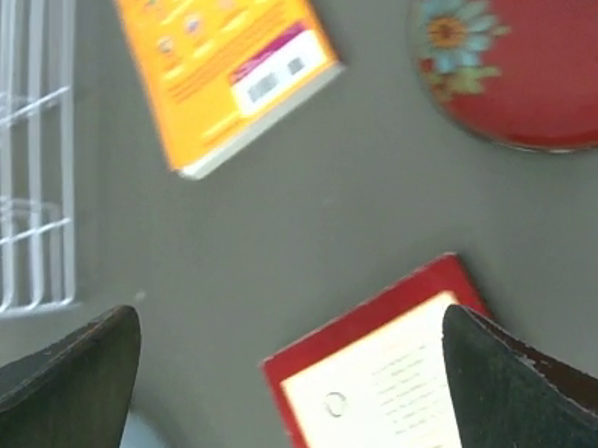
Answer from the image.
72 centimetres: is point (275, 180) farther than that from the camera? Write 1 for yes and 0 for no.
=> 0
70 centimetres: is point (384, 287) farther than that from the camera? Write 1 for yes and 0 for no.
=> 0
20 centimetres: is point (44, 246) farther than that from the camera? Write 1 for yes and 0 for no.
=> 1
30 centimetres: is point (175, 103) farther than that from the camera? Write 1 for yes and 0 for no.
=> 1
60 centimetres: is point (488, 18) farther than that from the camera? Write 1 for yes and 0 for no.
=> 0
